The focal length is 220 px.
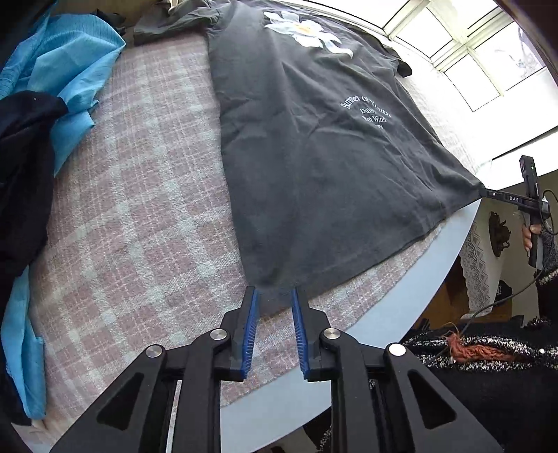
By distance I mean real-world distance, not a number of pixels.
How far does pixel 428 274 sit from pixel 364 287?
0.352ft

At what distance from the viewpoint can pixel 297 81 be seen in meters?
0.191

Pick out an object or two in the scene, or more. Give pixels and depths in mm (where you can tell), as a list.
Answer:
- dark grey T-shirt (314, 167): 171 mm
- bright blue garment (62, 70)
- pink plaid cloth (139, 208): 125 mm
- dark navy garment (24, 167)

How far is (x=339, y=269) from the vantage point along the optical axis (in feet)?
0.536

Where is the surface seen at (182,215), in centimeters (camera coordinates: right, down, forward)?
(-6.3, -1.4, 13.4)

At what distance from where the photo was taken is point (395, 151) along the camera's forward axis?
0.219 metres

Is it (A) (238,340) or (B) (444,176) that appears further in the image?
(B) (444,176)

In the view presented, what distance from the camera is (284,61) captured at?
0.627 feet

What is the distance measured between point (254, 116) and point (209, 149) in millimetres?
53

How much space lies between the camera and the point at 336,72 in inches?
8.69

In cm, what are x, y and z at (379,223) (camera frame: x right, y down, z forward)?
(9.7, -1.2, 18.7)

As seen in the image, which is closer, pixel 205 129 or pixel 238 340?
pixel 238 340

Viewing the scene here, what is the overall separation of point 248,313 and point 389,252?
15.5cm

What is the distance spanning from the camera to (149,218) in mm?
126

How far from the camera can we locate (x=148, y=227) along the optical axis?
125 millimetres

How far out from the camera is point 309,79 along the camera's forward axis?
0.652 ft

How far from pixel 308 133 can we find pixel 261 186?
0.072 metres

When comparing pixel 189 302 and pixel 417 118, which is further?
pixel 417 118
